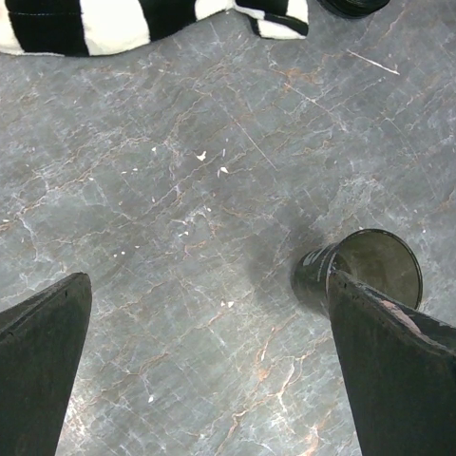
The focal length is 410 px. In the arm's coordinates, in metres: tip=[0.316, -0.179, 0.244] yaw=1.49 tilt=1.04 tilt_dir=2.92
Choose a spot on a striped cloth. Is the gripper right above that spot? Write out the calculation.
Striped cloth: at (59, 28)
Going straight down, the gripper lands at: (150, 284)
Offset right in the picture: about -0.083 m
Offset up in the picture: about 0.211 m
Picture right, in the arm's axes = (cos(yaw), sin(yaw)) = (cos(1.49), sin(1.49)) = (0.081, 0.997)
Picture up, in the arm's axes = (-sin(yaw), cos(yaw)) = (-0.997, 0.081)
Move = offset right * picture right + offset up * picture up = -0.083 * (0.081, 0.997) + 0.211 * (-0.997, 0.081) = (-0.217, -0.066) m
New position = tip + move = (0.316, -0.179) + (-0.217, -0.066) = (0.099, -0.245) m
Distance to move = sqrt((-0.217)^2 + (-0.066)^2) = 0.227 m
Lined up (within 0.02 m)? 0.227 >= 0.02, so no
